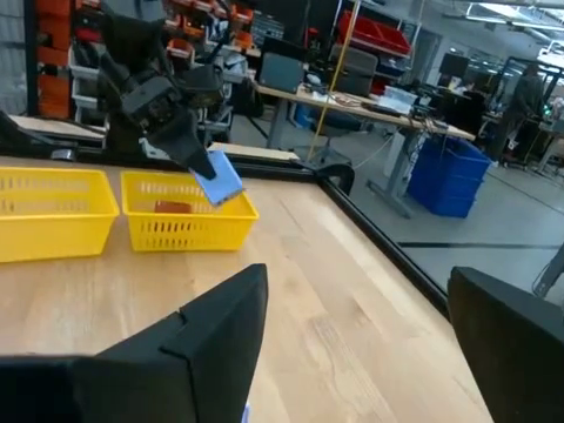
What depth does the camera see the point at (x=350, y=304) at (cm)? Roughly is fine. approx. 45 cm
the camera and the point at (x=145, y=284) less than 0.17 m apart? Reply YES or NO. NO
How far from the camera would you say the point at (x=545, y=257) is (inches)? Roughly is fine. approx. 115 in
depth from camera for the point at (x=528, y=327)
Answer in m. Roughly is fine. approx. 0.07 m
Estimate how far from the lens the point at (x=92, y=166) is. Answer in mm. approx. 608 mm
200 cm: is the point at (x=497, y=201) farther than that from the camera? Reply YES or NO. YES
